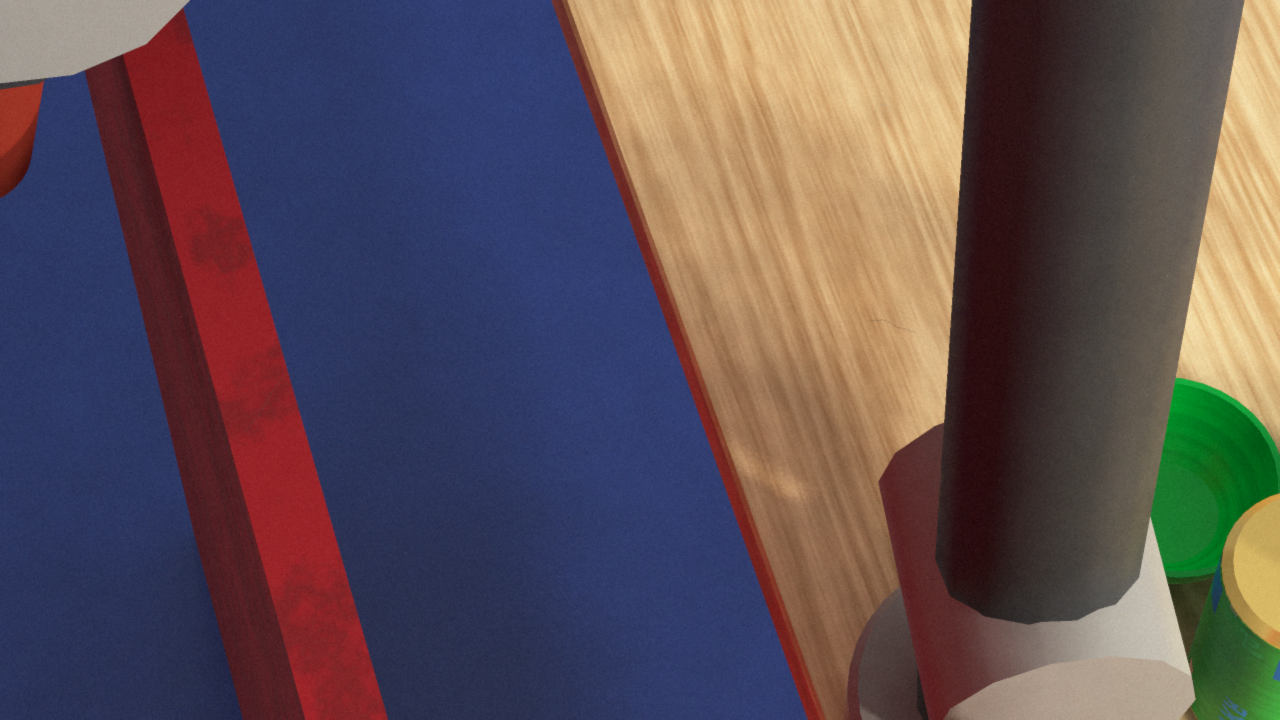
The estimated depth of the spot at pixel 1263,124 from the camera is 1.6 m.
In camera coordinates, the spot at pixel 1194,472 has a depth of 1.5 m.
The picture puts the spot at pixel 1234,487 at a depth of 1.4 m.
The direct distance between the spot at pixel 1273,622 and the spot at pixel 142,552 works out to 1.1 m.
Of the spot at pixel 988,337 and the spot at pixel 955,181, the more distant from the viewpoint is the spot at pixel 955,181.
